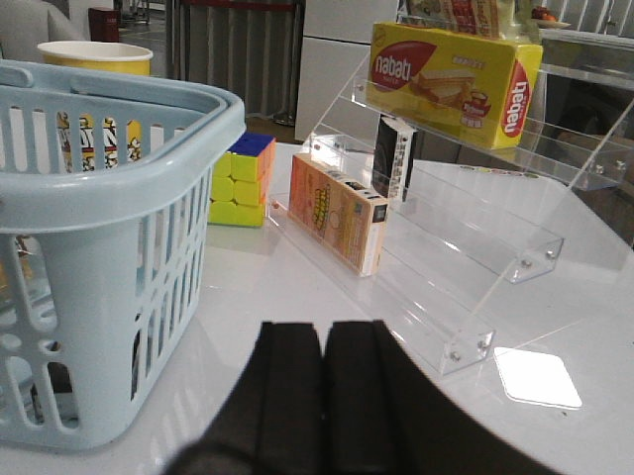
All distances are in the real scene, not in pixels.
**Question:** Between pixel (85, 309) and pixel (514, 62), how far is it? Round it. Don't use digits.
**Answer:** Fifteen inches

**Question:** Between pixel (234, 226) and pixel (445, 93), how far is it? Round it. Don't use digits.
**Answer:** Eleven inches

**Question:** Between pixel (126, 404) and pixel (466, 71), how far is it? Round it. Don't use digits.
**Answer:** Fifteen inches

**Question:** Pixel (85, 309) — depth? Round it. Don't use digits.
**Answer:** Nine inches

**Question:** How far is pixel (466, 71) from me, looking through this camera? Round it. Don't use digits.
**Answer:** Eighteen inches

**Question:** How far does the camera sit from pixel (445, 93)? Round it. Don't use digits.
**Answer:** Nineteen inches

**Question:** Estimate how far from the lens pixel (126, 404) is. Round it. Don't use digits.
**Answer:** Eleven inches

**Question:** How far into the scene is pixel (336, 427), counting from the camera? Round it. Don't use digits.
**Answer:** Three inches

